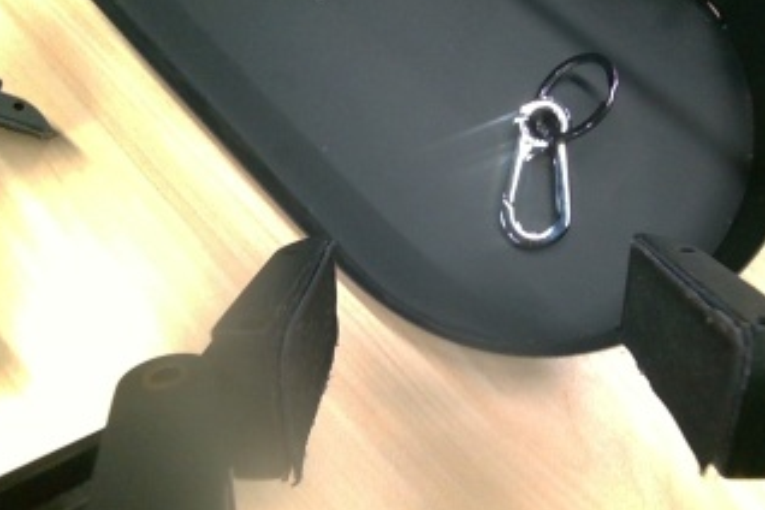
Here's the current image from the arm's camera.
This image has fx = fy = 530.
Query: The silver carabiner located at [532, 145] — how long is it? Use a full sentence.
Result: The real-world length of the silver carabiner located at [532, 145] comes to approximately 5.0 centimetres.
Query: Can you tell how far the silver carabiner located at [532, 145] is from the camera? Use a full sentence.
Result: The range from the camera to the silver carabiner located at [532, 145] is 17.8 centimetres.
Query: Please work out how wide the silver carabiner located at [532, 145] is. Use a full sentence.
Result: Edge to edge, the silver carabiner located at [532, 145] spans 1.8 centimetres.
